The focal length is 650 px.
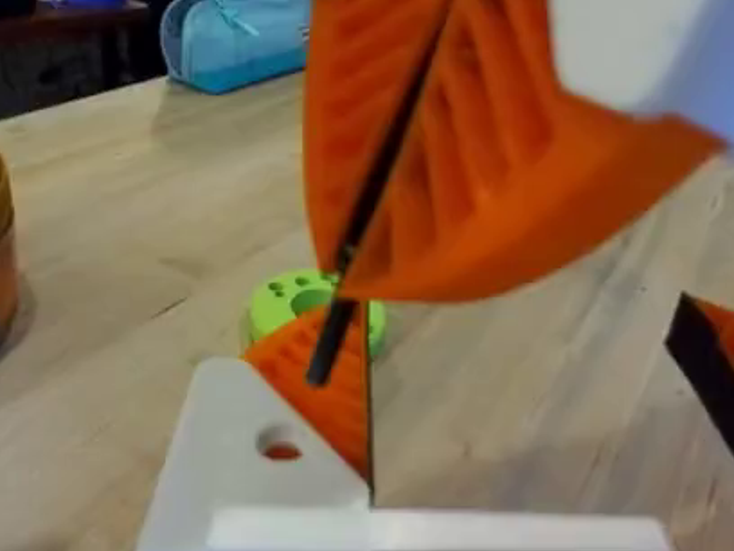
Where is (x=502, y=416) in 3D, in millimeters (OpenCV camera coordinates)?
(82, 85, 392)

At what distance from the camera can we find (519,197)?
100mm

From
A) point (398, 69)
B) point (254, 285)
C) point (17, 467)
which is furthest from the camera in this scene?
point (254, 285)

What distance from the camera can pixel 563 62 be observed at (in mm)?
87

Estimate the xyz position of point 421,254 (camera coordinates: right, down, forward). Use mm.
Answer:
(10, -4, 116)

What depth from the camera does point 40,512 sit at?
11.94 inches

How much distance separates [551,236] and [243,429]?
6.7 cm

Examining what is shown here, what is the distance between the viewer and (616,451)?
1.250ft

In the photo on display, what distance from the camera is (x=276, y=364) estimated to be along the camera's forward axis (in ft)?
0.482

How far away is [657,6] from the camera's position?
0.252 ft

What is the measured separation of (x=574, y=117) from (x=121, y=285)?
40.7 centimetres

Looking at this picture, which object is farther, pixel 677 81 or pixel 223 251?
pixel 223 251

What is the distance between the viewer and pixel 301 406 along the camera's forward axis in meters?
0.130

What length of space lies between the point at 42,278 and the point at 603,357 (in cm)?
38.6

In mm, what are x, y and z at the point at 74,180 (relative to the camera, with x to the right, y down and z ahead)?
(-246, -79, 553)

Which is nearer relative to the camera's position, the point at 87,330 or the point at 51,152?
the point at 87,330

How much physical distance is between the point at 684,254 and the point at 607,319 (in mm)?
155

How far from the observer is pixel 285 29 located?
808 mm

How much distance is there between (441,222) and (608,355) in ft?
1.249

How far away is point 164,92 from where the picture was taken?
0.740 m

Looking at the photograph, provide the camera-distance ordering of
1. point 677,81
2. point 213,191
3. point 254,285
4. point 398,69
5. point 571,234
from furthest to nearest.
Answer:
point 213,191 → point 254,285 → point 398,69 → point 571,234 → point 677,81

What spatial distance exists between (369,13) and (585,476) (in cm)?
30.6

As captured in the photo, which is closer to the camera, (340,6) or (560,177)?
(560,177)
